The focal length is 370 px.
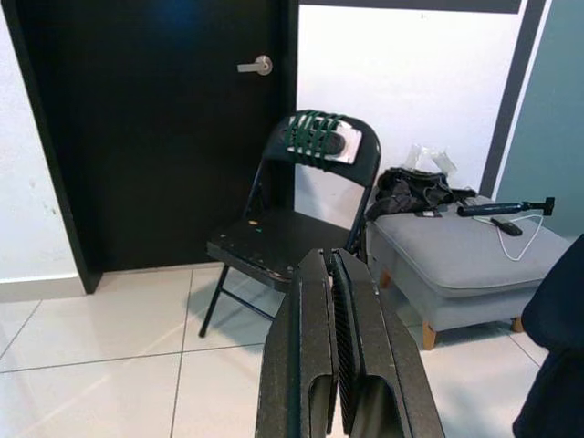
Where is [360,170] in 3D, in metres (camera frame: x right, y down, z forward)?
(0.184, -0.111, 1.012)

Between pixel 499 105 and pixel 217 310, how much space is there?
1.266 m

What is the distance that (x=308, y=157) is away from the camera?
108.7 cm

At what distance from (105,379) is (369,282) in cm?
119.0

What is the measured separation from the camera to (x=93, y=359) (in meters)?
1.087

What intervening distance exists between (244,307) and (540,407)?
2.991ft

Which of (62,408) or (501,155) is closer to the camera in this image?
(62,408)

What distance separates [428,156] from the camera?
128.7cm

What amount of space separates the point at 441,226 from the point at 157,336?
3.220 feet

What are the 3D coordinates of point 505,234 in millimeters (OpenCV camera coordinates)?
(656, 77, 1133)

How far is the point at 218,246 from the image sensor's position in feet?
3.300

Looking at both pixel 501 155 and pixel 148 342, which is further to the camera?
pixel 501 155

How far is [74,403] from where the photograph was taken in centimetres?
96.3

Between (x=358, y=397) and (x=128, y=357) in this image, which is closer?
(x=358, y=397)

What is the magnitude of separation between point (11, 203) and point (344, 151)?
107.6 cm

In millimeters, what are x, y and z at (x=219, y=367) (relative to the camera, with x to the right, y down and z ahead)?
(-222, 466, 1081)

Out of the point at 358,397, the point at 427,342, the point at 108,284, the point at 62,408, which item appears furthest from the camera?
the point at 108,284

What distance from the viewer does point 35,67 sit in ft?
3.513

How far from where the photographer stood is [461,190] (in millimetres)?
1387

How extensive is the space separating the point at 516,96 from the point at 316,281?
5.075 ft

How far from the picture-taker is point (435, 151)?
1.282 metres

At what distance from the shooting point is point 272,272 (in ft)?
2.976

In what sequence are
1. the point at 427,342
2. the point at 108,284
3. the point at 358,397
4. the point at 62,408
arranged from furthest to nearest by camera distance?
1. the point at 108,284
2. the point at 427,342
3. the point at 62,408
4. the point at 358,397
